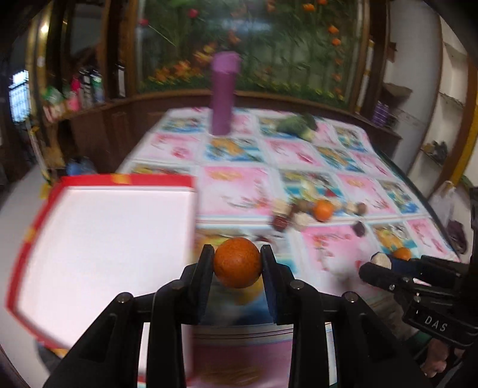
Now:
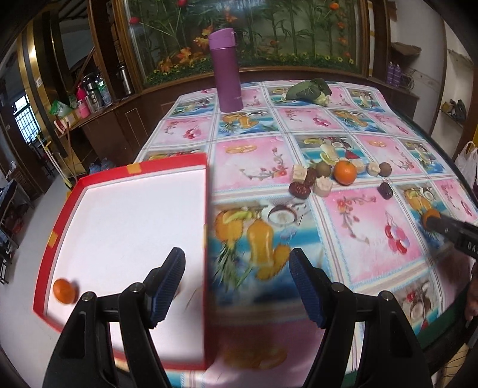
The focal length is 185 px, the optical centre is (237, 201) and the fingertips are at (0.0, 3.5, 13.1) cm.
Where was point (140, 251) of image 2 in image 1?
[120, 264]
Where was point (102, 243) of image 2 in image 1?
[82, 250]
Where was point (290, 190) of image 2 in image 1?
[270, 222]
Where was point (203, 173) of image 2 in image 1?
[187, 195]
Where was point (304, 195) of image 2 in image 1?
[283, 228]
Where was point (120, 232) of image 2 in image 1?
[101, 242]
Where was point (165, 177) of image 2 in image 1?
[150, 192]
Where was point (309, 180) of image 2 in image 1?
[288, 214]
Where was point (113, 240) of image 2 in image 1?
[93, 248]
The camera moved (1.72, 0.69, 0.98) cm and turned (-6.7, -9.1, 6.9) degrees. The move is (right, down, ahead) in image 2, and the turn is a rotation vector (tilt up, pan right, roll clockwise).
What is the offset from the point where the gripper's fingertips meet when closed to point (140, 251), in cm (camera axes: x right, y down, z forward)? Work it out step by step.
Match in image 1: (120, 264)
Lens distortion: too large to triangulate
Depth ≈ 18.6 cm
Right of the camera ≈ -11.1 cm
Down from the camera ≈ 5.7 cm
From the fingertips = (right, down, depth) - fingertips = (-11.1, 5.7, 18.6) - (0.0, 3.5, 13.1) = (-11.1, 2.2, 5.5) cm
Between the fingers? no
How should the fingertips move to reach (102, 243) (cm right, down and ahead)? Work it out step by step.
Match in image 1: (82, 250)
Lens distortion: too large to triangulate
Depth ≈ 19.2 cm
Right of the camera ≈ -17.8 cm
Down from the camera ≈ 5.6 cm
From the fingertips = (right, down, depth) - fingertips = (-17.8, 5.6, 19.2) - (0.0, 3.5, 13.1) = (-17.8, 2.1, 6.1) cm
Between the fingers? no
